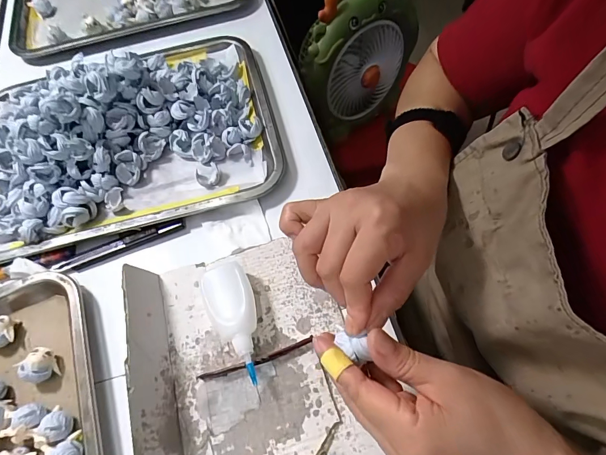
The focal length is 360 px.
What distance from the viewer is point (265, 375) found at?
30.1 cm

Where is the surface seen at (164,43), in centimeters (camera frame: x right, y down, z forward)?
(-18.6, -24.7, 48.8)

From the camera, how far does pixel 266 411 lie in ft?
0.95

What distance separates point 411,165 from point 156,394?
0.26m

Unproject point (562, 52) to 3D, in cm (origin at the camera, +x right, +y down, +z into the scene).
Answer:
(16.2, -10.9, 22.7)

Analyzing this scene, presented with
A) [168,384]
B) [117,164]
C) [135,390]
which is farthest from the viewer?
[117,164]

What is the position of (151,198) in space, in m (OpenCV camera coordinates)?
(-0.165, -0.032, 0.394)

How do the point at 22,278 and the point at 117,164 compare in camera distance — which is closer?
the point at 22,278

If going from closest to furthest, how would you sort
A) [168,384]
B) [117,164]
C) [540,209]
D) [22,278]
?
1. [540,209]
2. [168,384]
3. [22,278]
4. [117,164]

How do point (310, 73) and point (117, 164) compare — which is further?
point (310, 73)

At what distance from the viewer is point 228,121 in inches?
15.93

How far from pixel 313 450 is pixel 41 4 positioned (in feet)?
2.17

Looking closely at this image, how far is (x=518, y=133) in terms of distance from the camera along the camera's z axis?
0.23 m

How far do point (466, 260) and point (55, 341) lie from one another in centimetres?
35.5

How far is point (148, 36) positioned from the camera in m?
0.48

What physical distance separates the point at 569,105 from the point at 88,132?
1.343 ft

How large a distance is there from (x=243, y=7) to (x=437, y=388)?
485 mm

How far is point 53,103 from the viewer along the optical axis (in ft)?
1.16

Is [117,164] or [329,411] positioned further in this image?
[117,164]

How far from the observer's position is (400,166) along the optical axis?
0.901ft

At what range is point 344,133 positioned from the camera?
2.243 feet

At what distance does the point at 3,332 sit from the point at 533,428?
40.7 centimetres

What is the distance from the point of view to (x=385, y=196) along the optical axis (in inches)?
8.76
